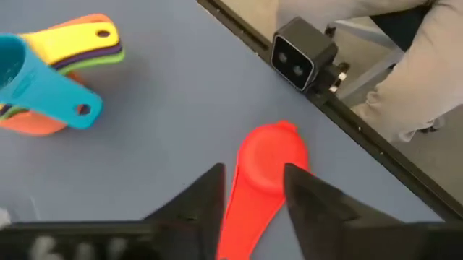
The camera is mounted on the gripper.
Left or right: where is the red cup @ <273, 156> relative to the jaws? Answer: Should be right.
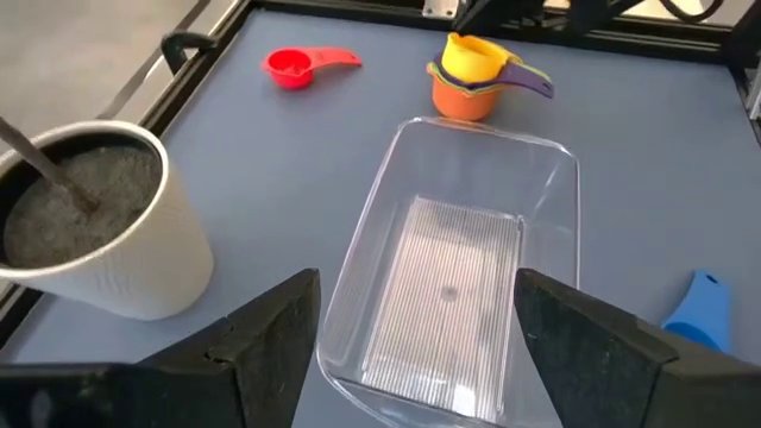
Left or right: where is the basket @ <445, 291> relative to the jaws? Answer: Should be right.
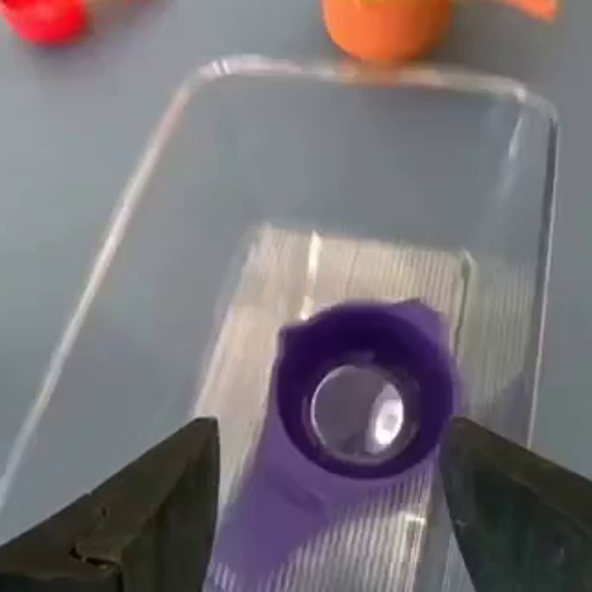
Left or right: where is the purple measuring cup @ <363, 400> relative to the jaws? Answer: Should be right.
